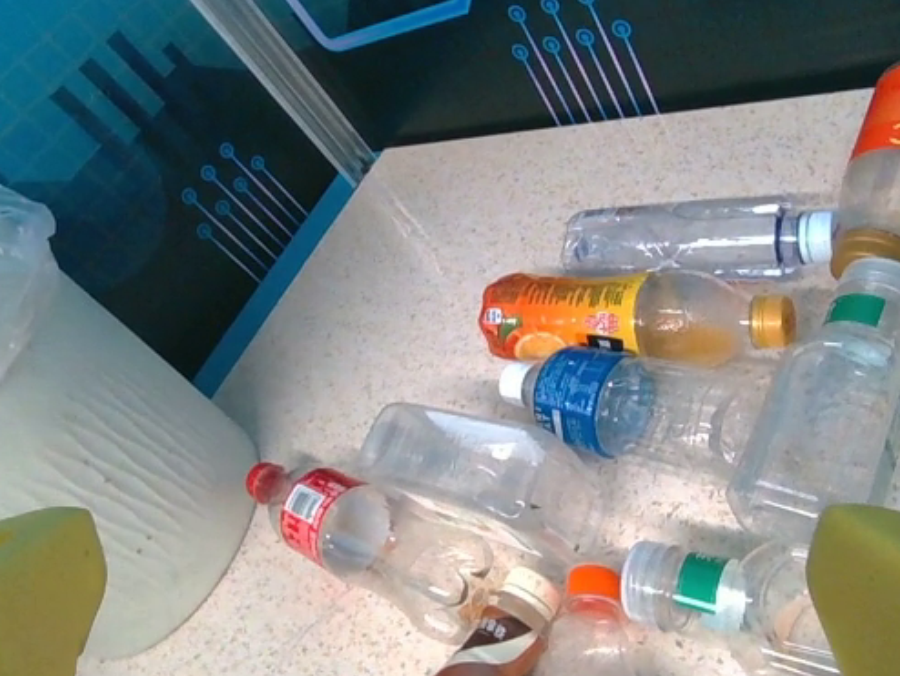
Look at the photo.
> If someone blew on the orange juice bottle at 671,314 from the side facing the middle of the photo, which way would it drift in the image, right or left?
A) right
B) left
A
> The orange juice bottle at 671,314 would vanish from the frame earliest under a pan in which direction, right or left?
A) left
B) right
A
